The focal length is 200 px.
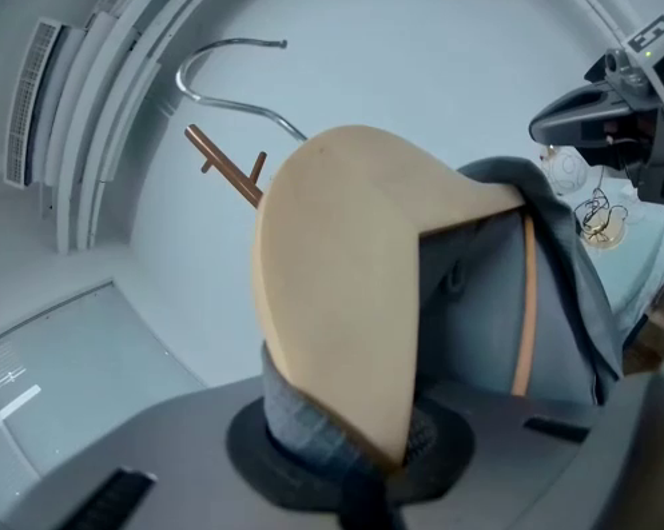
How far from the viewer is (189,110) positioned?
740 mm

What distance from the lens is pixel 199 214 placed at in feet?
2.896

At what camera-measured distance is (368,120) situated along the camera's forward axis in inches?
25.18

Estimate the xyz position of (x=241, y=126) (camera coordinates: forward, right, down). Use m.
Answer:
(0.754, -0.411, -0.615)

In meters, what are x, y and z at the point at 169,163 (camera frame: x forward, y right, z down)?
(0.821, -0.848, -0.517)

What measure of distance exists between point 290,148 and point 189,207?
0.585 metres

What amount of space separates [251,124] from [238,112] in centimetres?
9.9

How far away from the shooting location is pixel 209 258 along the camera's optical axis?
937 millimetres

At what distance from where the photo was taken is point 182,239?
3.037ft

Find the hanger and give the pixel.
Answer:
(341,270)

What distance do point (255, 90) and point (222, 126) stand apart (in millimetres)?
222

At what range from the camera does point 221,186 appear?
840 mm

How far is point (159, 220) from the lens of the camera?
2.986 ft

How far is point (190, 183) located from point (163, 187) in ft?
0.636

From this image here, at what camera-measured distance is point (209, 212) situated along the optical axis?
2.883 feet
